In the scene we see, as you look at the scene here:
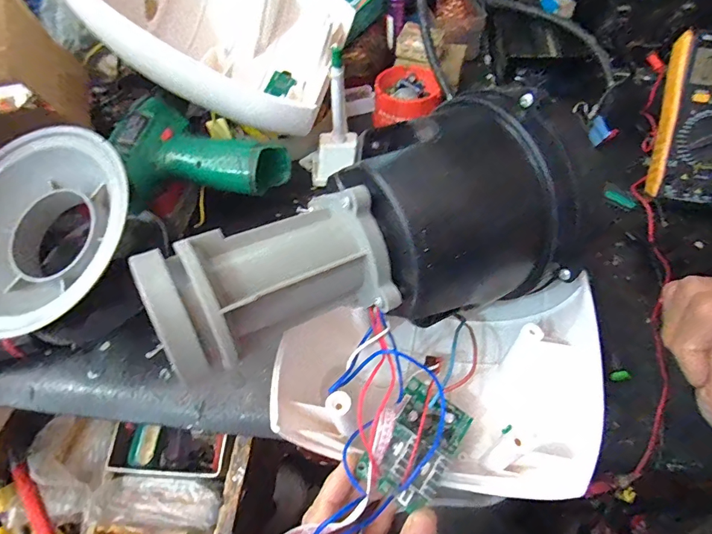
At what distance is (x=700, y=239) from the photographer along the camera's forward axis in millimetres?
380

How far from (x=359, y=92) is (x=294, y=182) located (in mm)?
170

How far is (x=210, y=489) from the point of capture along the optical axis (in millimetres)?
391

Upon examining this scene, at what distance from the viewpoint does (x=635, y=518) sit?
24.78 inches

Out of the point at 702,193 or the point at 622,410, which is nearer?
the point at 622,410

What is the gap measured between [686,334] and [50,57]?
512 millimetres

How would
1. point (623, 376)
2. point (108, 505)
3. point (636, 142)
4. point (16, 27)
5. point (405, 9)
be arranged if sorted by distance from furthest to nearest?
point (405, 9)
point (636, 142)
point (108, 505)
point (16, 27)
point (623, 376)

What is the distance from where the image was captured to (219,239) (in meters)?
0.215

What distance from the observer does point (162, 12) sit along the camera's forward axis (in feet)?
1.444

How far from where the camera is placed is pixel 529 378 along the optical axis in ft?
0.933

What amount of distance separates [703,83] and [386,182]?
15.24 inches

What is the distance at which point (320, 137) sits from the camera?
43.6 cm

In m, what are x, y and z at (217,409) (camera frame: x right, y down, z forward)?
(-0.107, 0.112, 0.333)

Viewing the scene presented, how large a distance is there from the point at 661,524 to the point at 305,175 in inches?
29.51

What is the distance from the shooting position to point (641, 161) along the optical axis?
45.2 centimetres

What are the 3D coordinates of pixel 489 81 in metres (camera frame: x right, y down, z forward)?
(0.180, -0.248, 0.537)

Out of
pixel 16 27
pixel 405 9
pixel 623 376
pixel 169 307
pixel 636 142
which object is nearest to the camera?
pixel 169 307

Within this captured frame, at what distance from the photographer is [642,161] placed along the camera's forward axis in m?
0.451

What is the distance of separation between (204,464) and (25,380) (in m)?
0.177

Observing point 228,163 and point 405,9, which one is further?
point 405,9

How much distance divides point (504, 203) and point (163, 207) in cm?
32.8

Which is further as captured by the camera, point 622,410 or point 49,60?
point 49,60

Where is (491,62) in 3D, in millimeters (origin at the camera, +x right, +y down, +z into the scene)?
(185, -276, 543)
